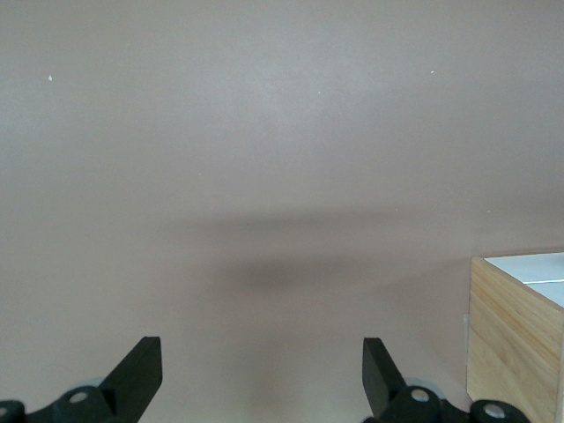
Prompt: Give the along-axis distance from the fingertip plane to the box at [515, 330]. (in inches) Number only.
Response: 11.0

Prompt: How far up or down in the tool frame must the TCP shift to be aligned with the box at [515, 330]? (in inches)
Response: 4.6 down

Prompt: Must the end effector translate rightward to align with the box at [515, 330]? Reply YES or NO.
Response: YES

